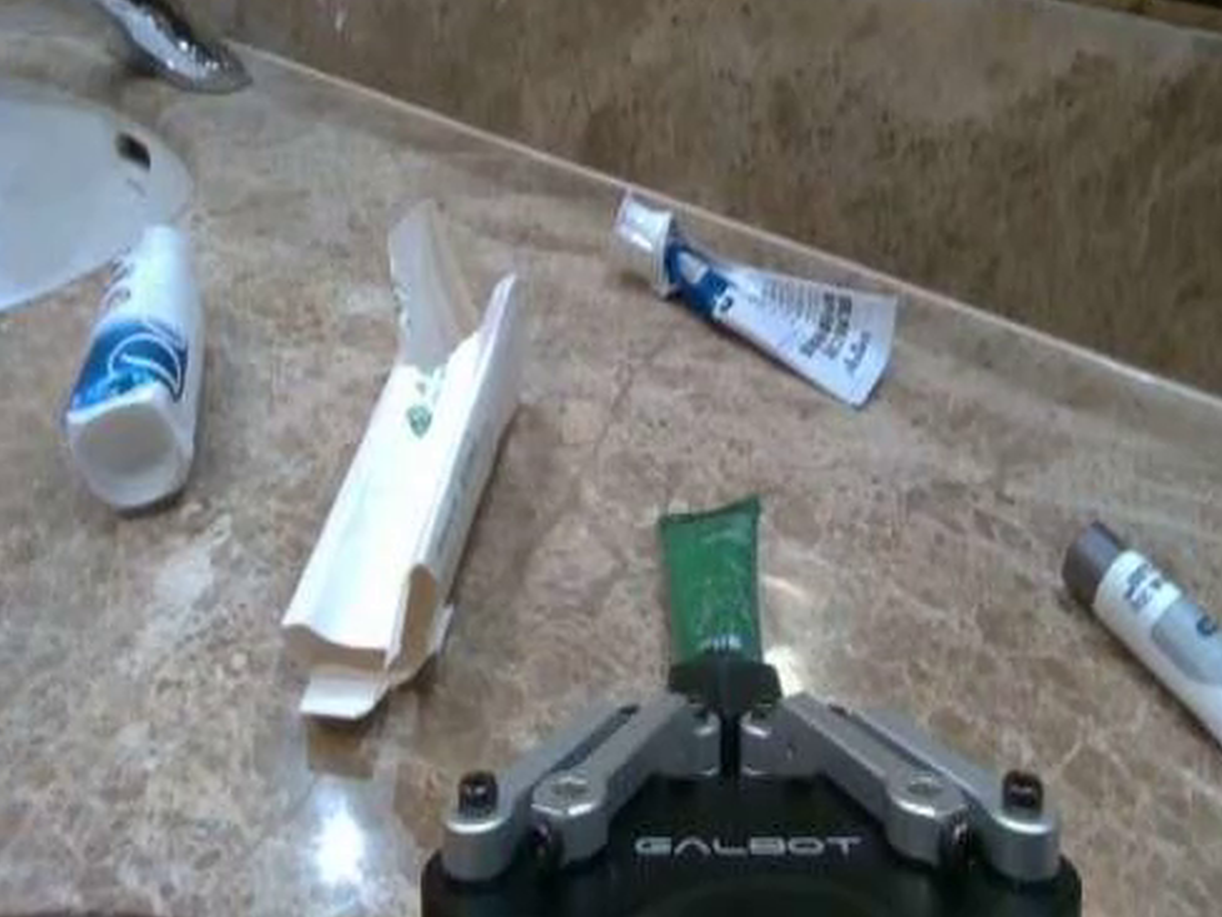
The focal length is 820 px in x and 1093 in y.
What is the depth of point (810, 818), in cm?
13.6
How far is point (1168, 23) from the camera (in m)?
0.350
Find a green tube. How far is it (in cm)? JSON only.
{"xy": [707, 547], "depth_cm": 28.8}
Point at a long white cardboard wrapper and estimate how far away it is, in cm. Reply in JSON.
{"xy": [366, 615], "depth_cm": 24.2}
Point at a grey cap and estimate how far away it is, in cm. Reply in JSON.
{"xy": [1090, 554], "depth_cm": 27.8}
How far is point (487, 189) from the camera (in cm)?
50.5
